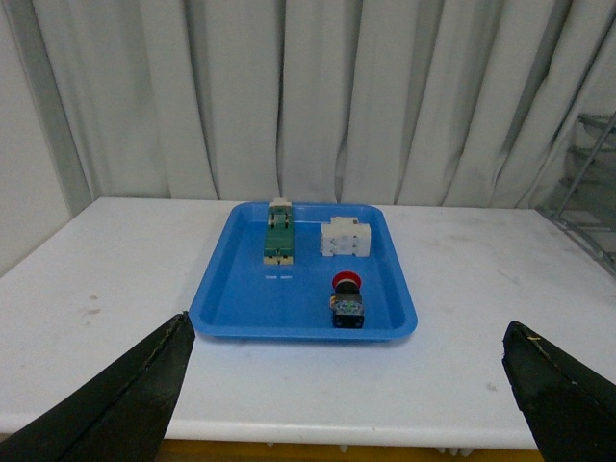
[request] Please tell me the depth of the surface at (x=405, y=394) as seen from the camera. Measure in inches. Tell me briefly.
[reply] Depth: 15.4 inches.
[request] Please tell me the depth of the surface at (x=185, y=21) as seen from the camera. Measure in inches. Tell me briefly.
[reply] Depth: 22.7 inches.
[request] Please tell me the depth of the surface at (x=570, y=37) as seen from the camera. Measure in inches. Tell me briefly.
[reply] Depth: 22.4 inches.
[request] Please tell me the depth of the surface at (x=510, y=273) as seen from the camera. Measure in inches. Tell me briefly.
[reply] Depth: 22.7 inches.
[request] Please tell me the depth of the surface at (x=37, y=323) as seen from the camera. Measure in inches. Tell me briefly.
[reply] Depth: 18.3 inches.
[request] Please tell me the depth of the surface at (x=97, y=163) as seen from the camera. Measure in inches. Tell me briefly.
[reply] Depth: 27.9 inches.
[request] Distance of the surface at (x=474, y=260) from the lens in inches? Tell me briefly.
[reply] Close to 23.8 inches.
